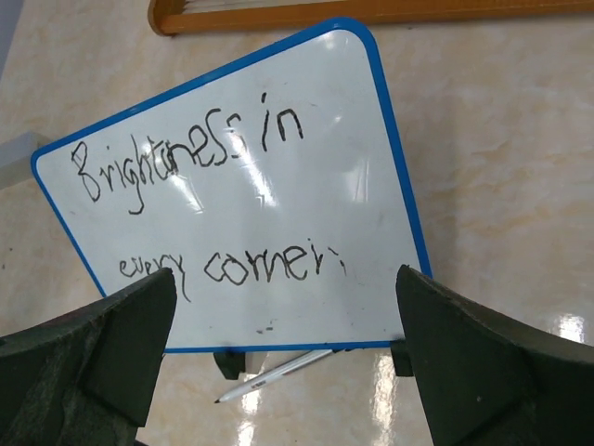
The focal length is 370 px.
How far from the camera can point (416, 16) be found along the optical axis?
31.7 centimetres

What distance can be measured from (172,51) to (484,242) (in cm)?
43.9

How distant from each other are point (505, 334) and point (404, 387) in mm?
219

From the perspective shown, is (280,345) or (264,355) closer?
(280,345)

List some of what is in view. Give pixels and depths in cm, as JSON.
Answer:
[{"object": "thin marker pen", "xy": [278, 372], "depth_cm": 31.7}, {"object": "whiteboard", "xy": [306, 199], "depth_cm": 23.4}]

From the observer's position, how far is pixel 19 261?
0.519 metres

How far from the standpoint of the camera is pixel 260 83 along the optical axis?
21.2cm

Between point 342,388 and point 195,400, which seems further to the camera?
point 195,400

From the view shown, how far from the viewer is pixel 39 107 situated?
590 millimetres

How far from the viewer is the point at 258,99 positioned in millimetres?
216

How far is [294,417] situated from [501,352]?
0.268 m

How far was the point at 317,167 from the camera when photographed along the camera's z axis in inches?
8.75

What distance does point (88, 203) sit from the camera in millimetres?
302

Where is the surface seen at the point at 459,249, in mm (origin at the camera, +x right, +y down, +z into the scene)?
(126, 18, 280)

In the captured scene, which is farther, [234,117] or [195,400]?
[195,400]

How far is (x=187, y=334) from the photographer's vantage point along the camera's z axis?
32.6 centimetres

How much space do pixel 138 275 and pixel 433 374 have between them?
27.5cm

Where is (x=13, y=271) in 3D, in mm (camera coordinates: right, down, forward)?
(-410, 66, 520)
